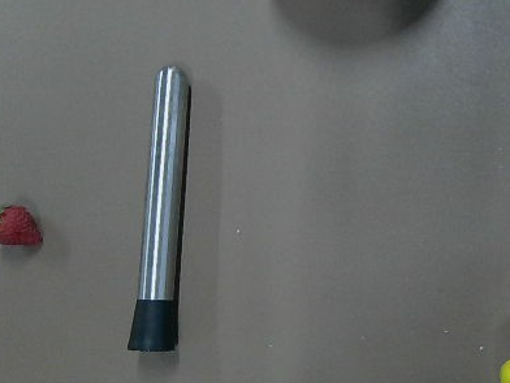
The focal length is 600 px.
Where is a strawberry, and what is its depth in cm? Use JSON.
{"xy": [12, 226], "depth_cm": 44.7}
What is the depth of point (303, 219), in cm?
42.3
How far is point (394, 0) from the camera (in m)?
0.43
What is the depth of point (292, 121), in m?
0.43
